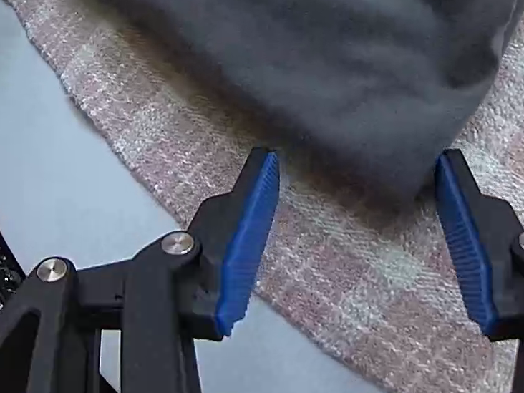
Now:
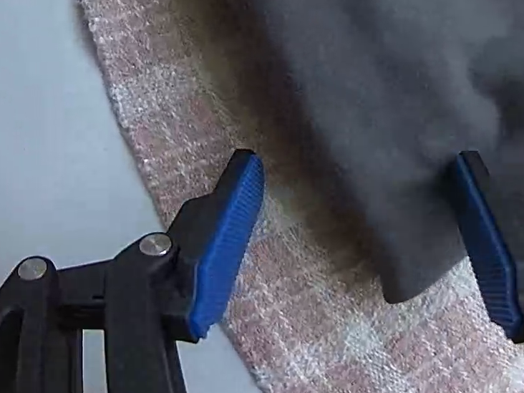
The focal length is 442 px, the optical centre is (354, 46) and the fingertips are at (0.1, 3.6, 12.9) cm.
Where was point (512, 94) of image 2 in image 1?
out of view
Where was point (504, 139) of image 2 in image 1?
[436, 16]
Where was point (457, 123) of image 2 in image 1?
[372, 20]
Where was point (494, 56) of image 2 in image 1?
out of view
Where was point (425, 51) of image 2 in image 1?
out of view
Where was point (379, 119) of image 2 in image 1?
[297, 54]
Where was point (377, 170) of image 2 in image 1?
[312, 93]
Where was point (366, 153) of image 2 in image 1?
[298, 85]
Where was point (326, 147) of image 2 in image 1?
[265, 100]
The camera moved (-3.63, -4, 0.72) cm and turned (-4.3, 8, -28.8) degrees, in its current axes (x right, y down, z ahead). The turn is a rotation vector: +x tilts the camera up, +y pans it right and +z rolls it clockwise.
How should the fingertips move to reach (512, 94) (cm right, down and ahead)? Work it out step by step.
In image 1: out of view, so can't triangulate
Estimated depth ≈ 12.9 cm
Right of the camera ≈ 4.9 cm
Down from the camera ≈ 1.5 cm
Offset = (right, down, depth) − fingertips = (4.9, 1.5, 12.9) − (0.1, 3.6, 12.9) = (4.8, -2.1, 0.0) cm
Between the fingers? no
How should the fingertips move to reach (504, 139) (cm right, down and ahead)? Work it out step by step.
In image 1: (436, 16)
Lens distortion: small
Without the rotation = (436, 16) rotated by (4.3, -8, 28.8) degrees = (388, 12)
Disparity in y = 12 − 139 = -127 px
Pixels from centre = 12 − 46 = -34 px
Depth = (focal length × move down − pixels from centre × move ahead) / disparity = (442 × (-4) − (-34) × 0.72) / (-127) = (-1768 − (-24.48)) / (-127) = -1743.52 / (-127) = 13.7 cm
Right of the camera ≈ 5.0 cm
Down from the camera ≈ 3.1 cm
Offset = (right, down, depth) − fingertips = (5.0, 3.1, 13.7) − (0.1, 3.6, 12.9) = (4.9, -0.5, 0.8) cm
Between the fingers? maybe
